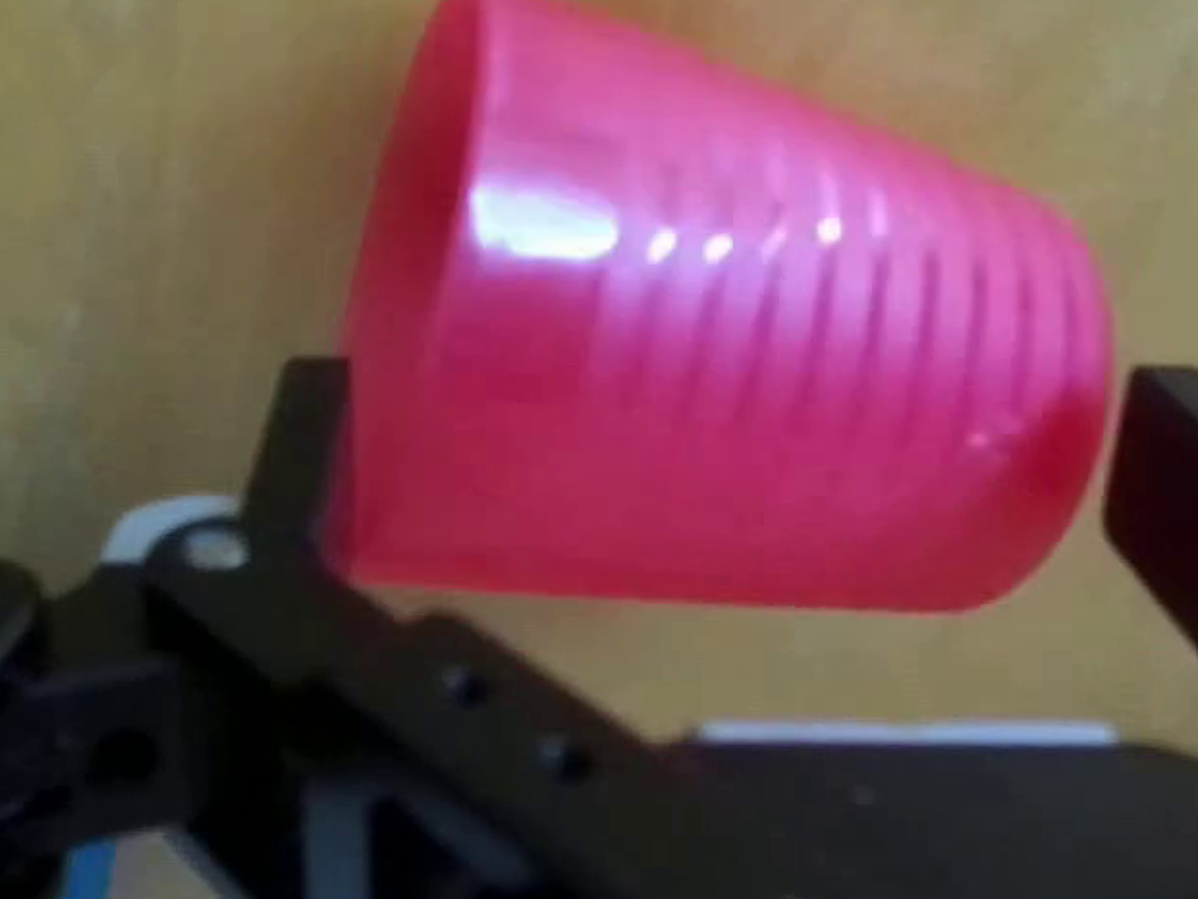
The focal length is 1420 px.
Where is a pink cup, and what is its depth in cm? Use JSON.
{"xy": [726, 342], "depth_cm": 15.3}
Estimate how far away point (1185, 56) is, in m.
0.20
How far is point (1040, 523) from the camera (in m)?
0.17
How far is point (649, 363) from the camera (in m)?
0.15
